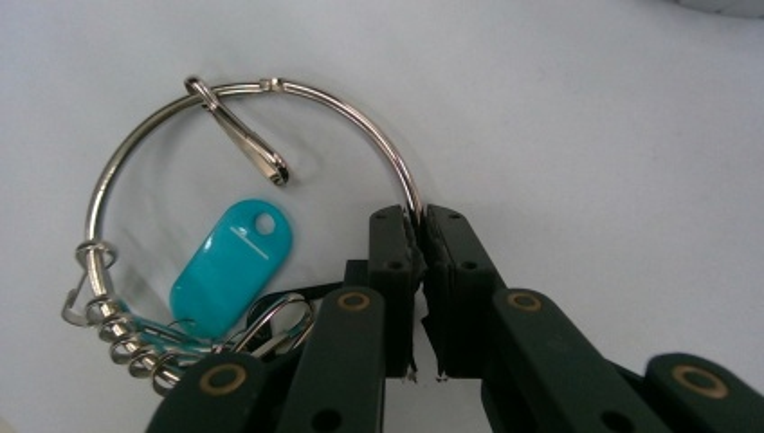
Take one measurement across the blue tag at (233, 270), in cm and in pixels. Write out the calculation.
Actual span ≈ 2.2 cm
Edge pixels: (200, 245), (260, 291)
Span in pixels = √((260 − 200)² + (291 − 245)²) = 76 px
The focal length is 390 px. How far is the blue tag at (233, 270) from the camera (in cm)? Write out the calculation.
Distance from the camera = focal length × actual span / span in pixels = 390 × 2.2 / 76 = 11.3 cm
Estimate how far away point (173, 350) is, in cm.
9.2
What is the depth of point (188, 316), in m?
0.116
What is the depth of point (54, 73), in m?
0.114
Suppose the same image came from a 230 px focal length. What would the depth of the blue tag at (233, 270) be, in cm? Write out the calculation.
Distance from the camera = focal length × actual span / span in pixels = 230 × 2.2 / 76 = 6.7 cm
